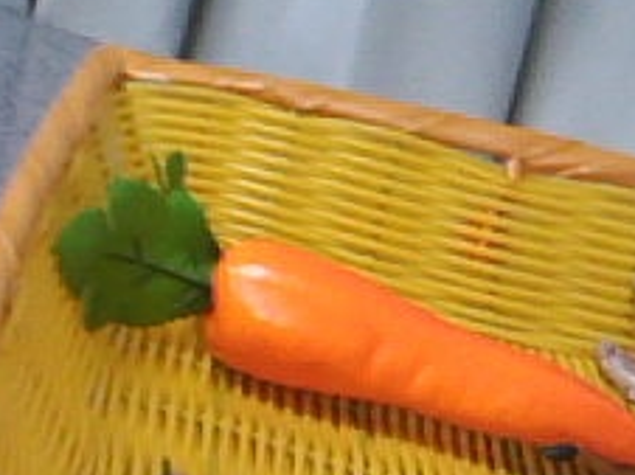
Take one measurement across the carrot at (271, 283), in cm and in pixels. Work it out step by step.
Physical span ≈ 16.2 cm
Endpoints: (72, 220), (602, 388)
Span in the image = √((602 − 72)² + (388 − 220)²) = 556 px
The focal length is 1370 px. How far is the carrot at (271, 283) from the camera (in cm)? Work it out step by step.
Distance = focal length × physical span ÷ span in the image = 1370 × 16.2 ÷ 556 = 39.9 cm
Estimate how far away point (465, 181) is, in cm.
47.8
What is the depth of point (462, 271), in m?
0.479
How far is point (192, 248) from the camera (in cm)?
41.2
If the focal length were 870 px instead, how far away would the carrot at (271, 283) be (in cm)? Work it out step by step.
Distance = focal length × physical span ÷ span in the image = 870 × 16.2 ÷ 556 = 25.3 cm
